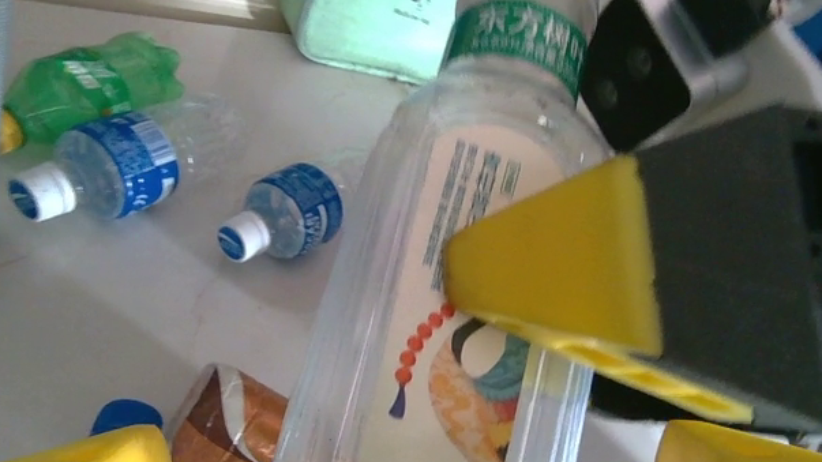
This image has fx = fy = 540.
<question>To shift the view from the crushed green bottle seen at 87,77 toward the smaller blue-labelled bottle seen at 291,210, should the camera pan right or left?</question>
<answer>Right.</answer>
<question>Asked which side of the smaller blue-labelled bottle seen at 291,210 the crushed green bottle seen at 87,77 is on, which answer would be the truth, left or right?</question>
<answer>Left.</answer>
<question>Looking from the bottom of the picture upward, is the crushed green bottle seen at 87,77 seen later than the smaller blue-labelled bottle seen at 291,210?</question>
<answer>Yes.</answer>
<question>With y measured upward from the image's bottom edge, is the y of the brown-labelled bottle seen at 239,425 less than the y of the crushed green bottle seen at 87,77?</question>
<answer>Yes.</answer>
